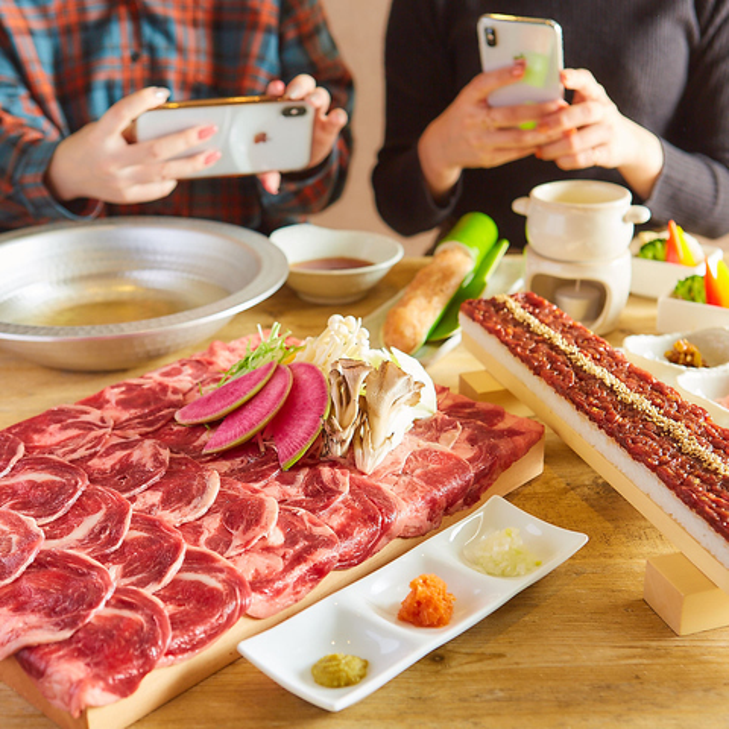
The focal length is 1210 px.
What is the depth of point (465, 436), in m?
0.80
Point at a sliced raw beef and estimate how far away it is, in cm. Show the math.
Pixel: (102, 653)
Opposite edges: (41, 693), (166, 612)
Size in pixels = √((166 − 41)² + (693 − 612)²) = 149 px
True size ≈ 7.9 cm
Distance = focal length × true size ÷ size in pixels = 1210 × 7.9 ÷ 149 = 64.2 cm
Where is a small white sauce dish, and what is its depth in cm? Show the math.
Pixel: (385, 597)
Opposite edges: (269, 676), (579, 533)
Size in pixels = √((579 − 269)² + (676 − 533)²) = 341 px
True size ≈ 19.3 cm
Distance = focal length × true size ÷ size in pixels = 1210 × 19.3 ÷ 341 = 68.5 cm
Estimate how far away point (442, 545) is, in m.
0.73
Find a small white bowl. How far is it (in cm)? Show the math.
Pixel: (334, 248)
Opposite edges: (271, 240), (394, 265)
Size in pixels = √((394 − 271)² + (265 − 240)²) = 126 px
True size ≈ 11.2 cm
Distance = focal length × true size ÷ size in pixels = 1210 × 11.2 ÷ 126 = 107.6 cm
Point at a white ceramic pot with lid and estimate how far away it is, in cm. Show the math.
Pixel: (580, 219)
Opposite edges: (512, 208), (646, 220)
Size in pixels = √((646 − 512)² + (220 − 208)²) = 135 px
True size ≈ 10.5 cm
Distance = focal length × true size ÷ size in pixels = 1210 × 10.5 ÷ 135 = 94.1 cm
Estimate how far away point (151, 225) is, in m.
1.04
